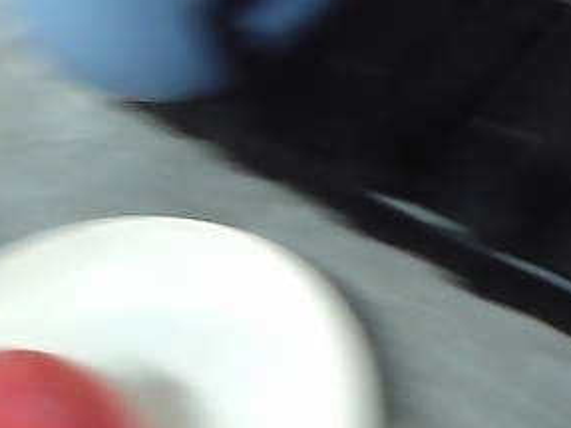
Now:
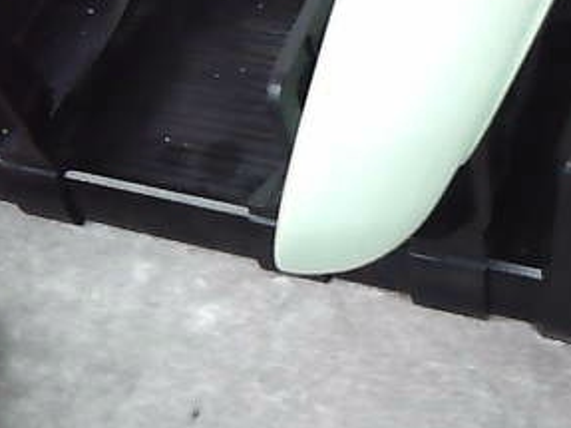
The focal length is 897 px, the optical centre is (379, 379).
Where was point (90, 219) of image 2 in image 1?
[509, 303]
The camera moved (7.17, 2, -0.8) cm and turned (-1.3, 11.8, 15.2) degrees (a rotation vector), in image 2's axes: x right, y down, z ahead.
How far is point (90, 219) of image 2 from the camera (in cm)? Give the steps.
Same point in image 1: (509, 303)
Lens distortion: small
Corrected for the turn = (509, 303) rotated by (1.3, -11.8, -15.2) degrees = (298, 276)
Shift in x = 298 − 90 = 208 px
Pixels from centre = 298 − 379 = -81 px
Depth = (focal length × move right − pixels from centre × move ahead) / shift = (897 × 7.17 − (-81) × (-0.8)) / 208 = (6431.49 − 64.8) / 208 = 6366.69 / 208 = 30.6 cm
